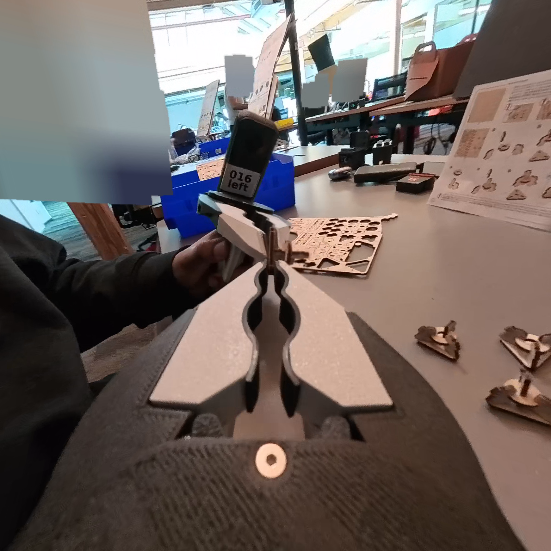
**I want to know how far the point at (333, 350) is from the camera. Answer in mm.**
78 millimeters

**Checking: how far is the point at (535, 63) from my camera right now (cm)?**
33.5 centimeters

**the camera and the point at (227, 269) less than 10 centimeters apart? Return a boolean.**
False

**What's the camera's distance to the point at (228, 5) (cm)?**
502.0 centimeters

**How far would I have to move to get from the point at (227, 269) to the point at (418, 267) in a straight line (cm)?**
22.3 centimeters

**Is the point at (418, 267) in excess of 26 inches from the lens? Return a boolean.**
False

